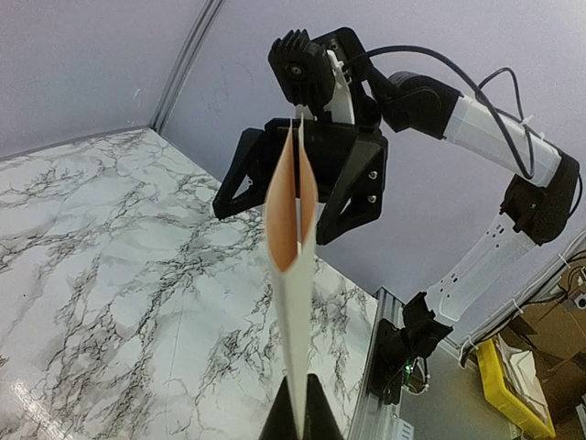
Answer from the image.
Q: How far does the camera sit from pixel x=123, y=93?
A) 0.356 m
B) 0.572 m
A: B)
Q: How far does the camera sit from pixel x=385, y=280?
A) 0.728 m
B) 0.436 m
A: A)
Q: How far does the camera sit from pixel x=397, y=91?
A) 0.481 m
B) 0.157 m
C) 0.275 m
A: C)
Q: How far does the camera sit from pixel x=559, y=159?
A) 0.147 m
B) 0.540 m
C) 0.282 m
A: C)
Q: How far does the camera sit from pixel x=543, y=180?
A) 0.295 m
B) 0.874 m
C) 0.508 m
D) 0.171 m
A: A)
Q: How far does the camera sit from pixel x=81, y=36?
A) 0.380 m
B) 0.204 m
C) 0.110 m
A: A)
